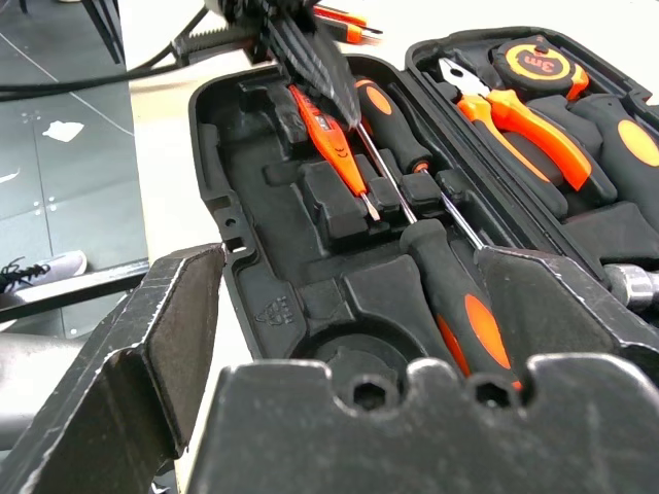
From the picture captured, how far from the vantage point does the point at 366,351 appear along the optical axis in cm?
17.4

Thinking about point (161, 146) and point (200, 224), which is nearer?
point (200, 224)

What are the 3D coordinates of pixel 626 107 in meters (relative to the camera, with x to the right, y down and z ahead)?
(0.204, -0.093, 0.269)

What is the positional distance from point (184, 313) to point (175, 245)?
17.9 centimetres

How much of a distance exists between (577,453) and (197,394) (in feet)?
0.198

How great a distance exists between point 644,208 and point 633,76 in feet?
0.643

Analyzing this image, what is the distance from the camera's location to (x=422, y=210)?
0.220 metres

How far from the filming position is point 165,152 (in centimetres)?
28.8

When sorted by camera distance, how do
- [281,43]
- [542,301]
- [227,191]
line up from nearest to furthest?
[542,301], [227,191], [281,43]

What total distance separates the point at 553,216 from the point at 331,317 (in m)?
0.124

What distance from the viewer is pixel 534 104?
0.265 metres

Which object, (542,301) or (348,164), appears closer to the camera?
(542,301)

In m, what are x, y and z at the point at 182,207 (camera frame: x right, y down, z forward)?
(-0.089, -0.025, 0.257)

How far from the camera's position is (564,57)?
296 mm

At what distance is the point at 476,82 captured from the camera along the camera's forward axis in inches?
11.02

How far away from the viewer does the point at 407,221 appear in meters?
0.220

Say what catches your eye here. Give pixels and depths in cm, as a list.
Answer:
- orange screwdriver [333,145]: 23.5 cm
- orange tape measure [543,64]: 29.0 cm
- open black tool case [257,277]: 18.4 cm

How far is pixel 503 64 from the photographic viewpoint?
288 mm
